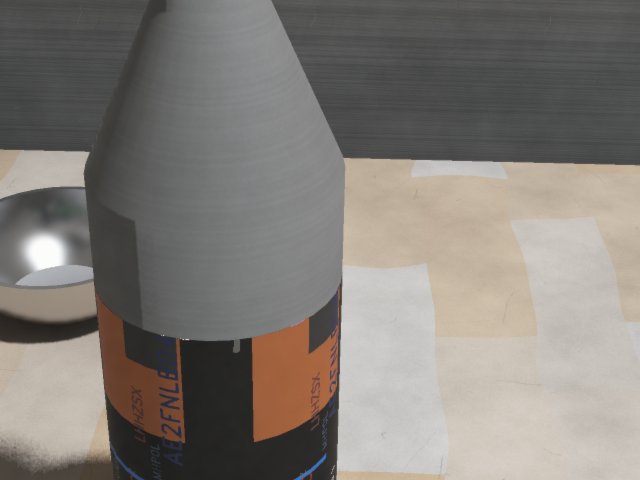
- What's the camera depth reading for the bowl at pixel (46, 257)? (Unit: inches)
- 25.3 inches.
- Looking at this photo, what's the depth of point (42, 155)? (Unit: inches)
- 30.1 inches.
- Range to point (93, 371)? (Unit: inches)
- 22.4 inches.
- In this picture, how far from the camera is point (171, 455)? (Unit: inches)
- 14.2 inches.
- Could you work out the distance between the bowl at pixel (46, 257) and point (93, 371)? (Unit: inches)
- 3.9 inches.
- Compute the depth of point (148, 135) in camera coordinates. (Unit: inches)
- 12.5 inches.
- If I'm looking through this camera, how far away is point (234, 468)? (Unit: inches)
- 14.2 inches.
